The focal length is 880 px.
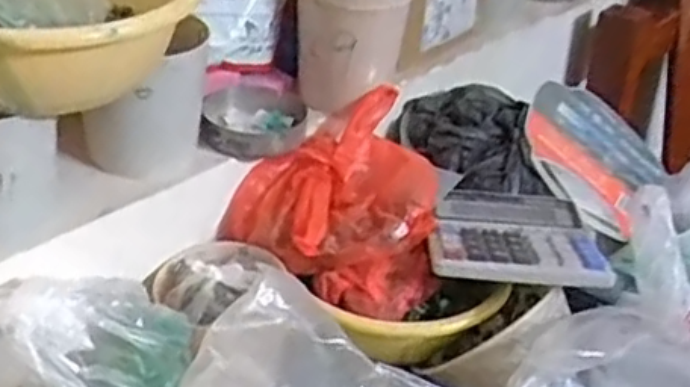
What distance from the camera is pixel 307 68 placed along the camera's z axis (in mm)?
894

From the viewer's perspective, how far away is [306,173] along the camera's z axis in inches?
32.14

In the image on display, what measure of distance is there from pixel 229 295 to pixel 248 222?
0.094 meters

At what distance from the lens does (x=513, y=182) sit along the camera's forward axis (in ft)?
2.907

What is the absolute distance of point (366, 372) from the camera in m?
0.723

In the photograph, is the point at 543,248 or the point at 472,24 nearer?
the point at 543,248

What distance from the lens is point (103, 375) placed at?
0.645 meters

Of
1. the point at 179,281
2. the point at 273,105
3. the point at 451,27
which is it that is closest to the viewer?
the point at 179,281

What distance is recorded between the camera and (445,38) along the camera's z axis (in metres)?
1.045

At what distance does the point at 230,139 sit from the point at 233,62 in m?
0.113

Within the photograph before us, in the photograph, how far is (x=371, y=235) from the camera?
794 mm

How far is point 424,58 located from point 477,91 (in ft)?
0.277

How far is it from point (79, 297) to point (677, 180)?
0.646 m

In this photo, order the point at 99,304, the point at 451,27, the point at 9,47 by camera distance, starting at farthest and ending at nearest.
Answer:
the point at 451,27, the point at 99,304, the point at 9,47

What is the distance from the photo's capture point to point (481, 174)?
90.1 centimetres

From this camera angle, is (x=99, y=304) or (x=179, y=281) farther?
(x=179, y=281)

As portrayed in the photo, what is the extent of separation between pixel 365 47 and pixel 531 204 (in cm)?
22.7

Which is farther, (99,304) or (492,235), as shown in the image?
(492,235)

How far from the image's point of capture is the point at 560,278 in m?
0.757

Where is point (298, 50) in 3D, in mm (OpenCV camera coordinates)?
(-48, -147, 905)

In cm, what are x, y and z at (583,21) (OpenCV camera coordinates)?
(33.8, -24.4, 124.6)

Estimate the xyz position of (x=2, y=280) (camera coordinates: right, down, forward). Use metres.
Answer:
(-0.253, 0.064, 0.647)

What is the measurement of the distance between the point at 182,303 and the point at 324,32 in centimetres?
29.6
